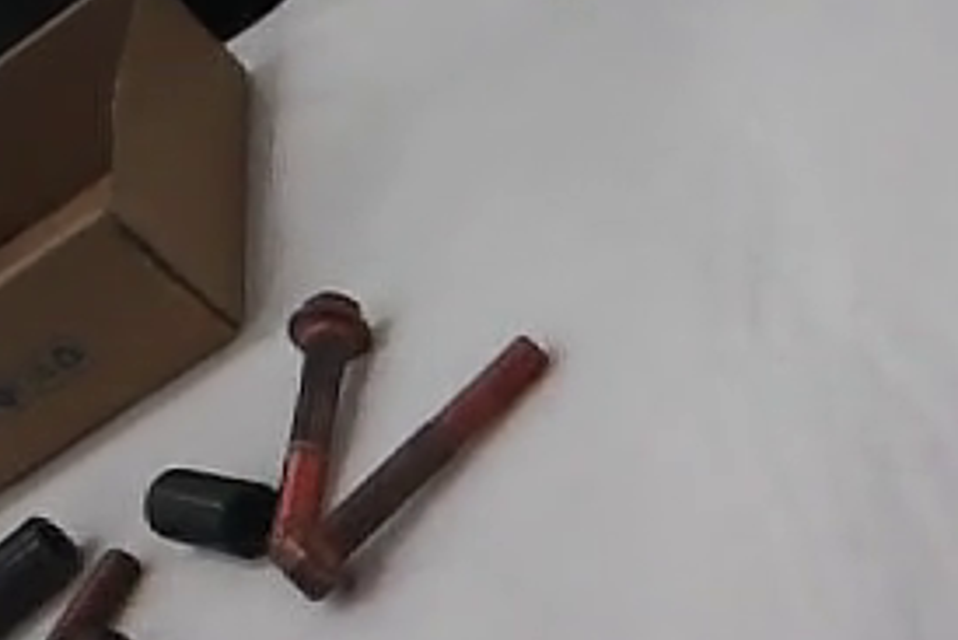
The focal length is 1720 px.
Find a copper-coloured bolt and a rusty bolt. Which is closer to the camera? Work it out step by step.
Copper-coloured bolt: at (316, 554), depth ~ 37.5 cm
Rusty bolt: at (330, 333), depth ~ 43.4 cm
Depths: 37.5 < 43.4
Closer to the camera: copper-coloured bolt
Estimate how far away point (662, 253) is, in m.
0.399
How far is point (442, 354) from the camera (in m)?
0.425
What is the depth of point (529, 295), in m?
0.420
